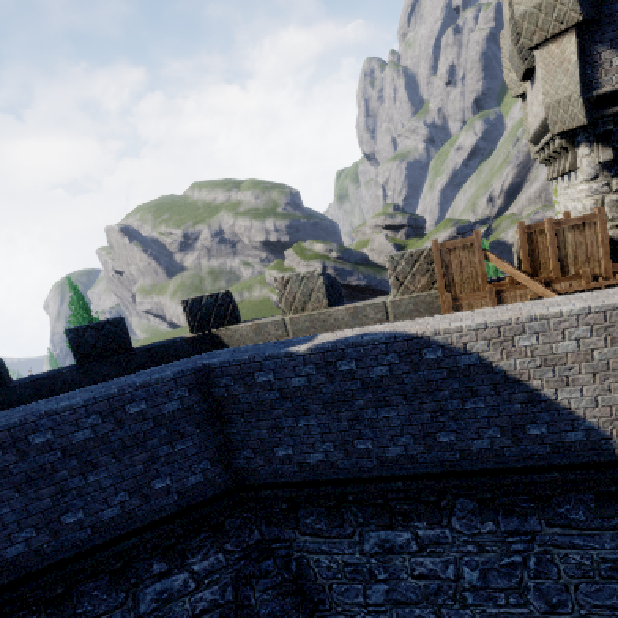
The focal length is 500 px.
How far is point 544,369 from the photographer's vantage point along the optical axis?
7638 mm

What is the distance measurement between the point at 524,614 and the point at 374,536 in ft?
10.8

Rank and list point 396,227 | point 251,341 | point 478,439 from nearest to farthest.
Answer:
point 478,439, point 251,341, point 396,227

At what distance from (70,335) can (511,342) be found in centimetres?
1015

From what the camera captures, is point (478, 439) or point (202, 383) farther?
point (202, 383)

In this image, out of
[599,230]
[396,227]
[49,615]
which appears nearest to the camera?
[49,615]

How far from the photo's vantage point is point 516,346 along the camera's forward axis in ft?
25.3

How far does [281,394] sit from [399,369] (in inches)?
88.5

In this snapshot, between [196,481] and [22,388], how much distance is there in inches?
207

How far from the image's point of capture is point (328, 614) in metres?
10.3

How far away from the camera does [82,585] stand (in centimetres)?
904

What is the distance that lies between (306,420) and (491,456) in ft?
10.9

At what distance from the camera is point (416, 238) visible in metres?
73.7

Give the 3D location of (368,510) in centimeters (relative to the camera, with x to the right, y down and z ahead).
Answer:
(119, 405, 957)

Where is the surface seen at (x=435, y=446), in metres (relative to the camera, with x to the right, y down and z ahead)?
(2.22, 2.43, 8.41)

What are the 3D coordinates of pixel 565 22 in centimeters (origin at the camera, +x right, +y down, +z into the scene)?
(499, -542, 1036)

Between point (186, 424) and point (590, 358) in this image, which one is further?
point (186, 424)

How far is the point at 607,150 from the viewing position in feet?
35.6

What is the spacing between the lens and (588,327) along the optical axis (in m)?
7.34

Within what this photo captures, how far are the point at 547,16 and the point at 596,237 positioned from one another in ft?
14.4

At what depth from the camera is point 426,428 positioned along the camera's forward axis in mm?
8399

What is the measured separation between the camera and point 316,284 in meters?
13.1

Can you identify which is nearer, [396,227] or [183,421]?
[183,421]
